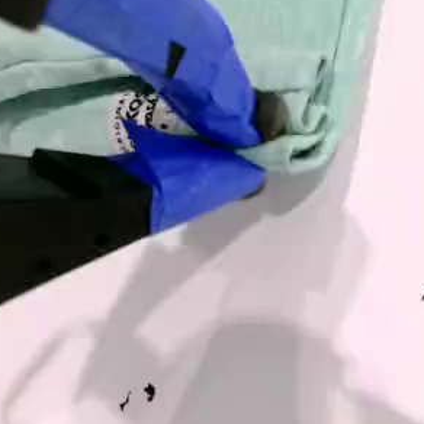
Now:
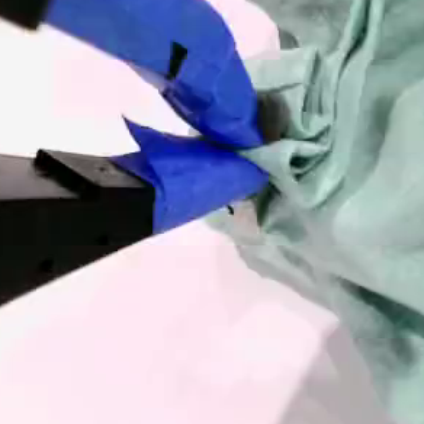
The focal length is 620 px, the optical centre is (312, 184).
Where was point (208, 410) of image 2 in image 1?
out of view
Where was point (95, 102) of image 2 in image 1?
out of view
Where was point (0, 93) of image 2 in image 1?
out of view
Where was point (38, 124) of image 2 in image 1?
out of view
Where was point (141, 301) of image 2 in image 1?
out of view
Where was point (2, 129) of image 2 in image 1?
out of view
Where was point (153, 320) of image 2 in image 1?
out of view
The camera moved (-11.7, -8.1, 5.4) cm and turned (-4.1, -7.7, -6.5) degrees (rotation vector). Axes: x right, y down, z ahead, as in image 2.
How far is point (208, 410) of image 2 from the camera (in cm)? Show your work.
In image 1: out of view, so can't triangulate
Depth ≈ 16.9 cm
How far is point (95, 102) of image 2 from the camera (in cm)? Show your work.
In image 1: out of view, so can't triangulate
Depth ≈ 22.2 cm
